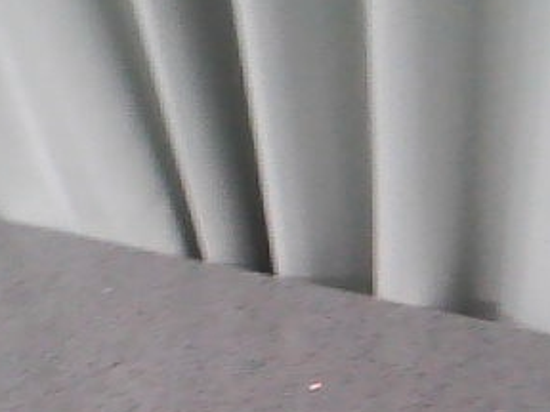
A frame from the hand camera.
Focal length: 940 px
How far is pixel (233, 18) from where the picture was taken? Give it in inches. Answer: 25.9
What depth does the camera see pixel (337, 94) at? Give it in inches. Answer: 25.7
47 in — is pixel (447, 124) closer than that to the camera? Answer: yes
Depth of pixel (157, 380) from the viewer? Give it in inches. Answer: 25.8
